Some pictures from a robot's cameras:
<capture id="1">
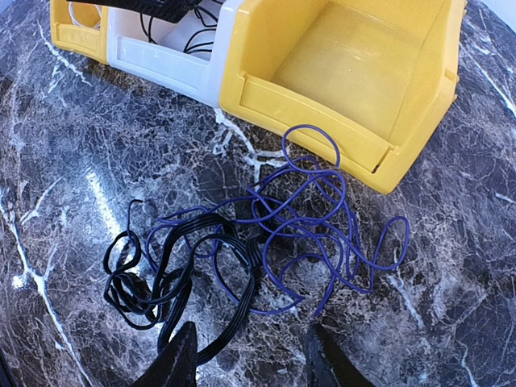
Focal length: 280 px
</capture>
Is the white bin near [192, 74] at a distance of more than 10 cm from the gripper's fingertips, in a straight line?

Yes.

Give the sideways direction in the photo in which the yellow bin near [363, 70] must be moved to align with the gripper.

Left.

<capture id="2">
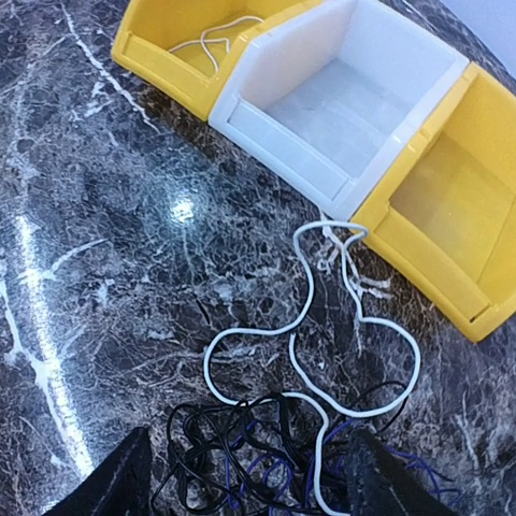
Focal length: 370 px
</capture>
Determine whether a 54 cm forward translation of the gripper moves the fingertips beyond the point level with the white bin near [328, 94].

Yes.

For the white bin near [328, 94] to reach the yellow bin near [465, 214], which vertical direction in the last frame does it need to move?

Down.

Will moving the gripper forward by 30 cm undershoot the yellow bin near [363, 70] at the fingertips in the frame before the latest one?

No.

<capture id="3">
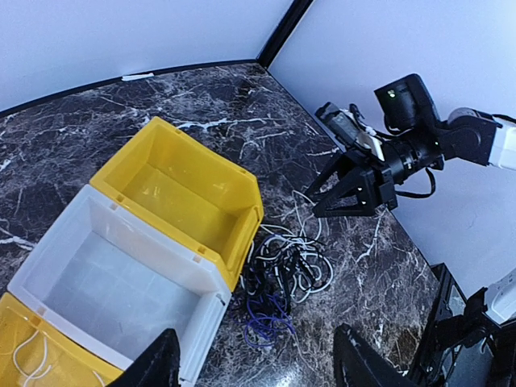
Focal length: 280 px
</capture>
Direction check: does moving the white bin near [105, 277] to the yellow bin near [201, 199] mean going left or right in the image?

Right.

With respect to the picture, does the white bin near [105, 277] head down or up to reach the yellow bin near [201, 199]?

Up.

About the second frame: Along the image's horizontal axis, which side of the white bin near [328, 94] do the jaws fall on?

Left.

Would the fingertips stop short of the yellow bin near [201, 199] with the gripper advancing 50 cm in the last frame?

No.

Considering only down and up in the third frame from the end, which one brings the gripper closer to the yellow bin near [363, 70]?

Up.

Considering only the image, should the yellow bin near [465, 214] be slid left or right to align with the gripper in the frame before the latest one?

Left.

